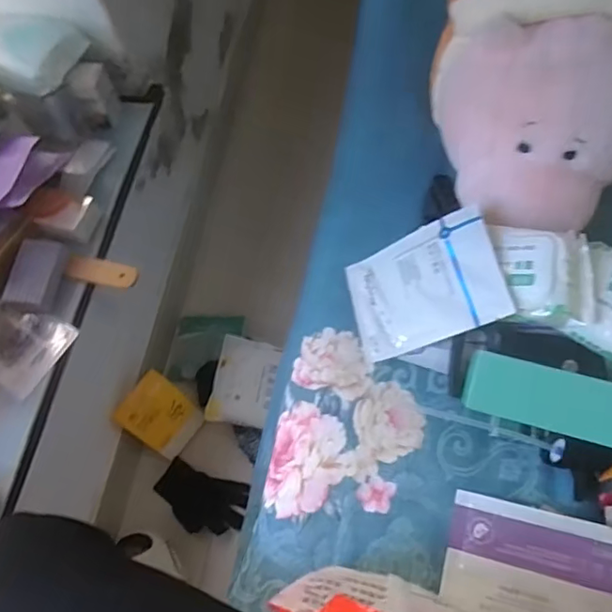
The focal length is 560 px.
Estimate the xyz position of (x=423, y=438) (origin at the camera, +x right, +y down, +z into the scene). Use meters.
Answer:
(0.113, 0.127, 0.535)

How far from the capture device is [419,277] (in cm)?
55.4

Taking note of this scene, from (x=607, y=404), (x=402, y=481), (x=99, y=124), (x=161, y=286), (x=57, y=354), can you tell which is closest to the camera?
(x=607, y=404)

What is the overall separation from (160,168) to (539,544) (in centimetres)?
82.7

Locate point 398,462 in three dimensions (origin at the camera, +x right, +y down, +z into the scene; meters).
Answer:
(0.087, 0.148, 0.529)

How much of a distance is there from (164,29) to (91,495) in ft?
2.534

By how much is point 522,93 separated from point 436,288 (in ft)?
0.645

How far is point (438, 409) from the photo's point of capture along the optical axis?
1.793 ft

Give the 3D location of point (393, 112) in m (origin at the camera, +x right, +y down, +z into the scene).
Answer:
(0.104, -0.229, 0.660)

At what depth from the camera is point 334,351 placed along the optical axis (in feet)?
1.901

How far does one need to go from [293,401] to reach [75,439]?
1.273ft

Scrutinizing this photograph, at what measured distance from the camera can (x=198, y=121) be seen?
113.9 centimetres

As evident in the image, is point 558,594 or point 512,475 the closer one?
point 558,594

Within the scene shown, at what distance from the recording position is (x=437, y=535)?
50.4cm

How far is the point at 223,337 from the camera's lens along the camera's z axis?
1.051 meters

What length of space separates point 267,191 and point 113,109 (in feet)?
1.123

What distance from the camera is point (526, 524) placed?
487 millimetres

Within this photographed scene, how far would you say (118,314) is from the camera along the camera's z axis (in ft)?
2.816

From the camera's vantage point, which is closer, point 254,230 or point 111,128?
point 111,128

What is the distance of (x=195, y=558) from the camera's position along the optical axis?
94.5 cm

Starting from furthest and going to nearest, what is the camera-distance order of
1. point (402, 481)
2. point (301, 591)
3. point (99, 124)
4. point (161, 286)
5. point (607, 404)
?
1. point (161, 286)
2. point (99, 124)
3. point (402, 481)
4. point (607, 404)
5. point (301, 591)

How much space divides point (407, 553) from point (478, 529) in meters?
0.066

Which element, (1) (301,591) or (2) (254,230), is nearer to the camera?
(1) (301,591)
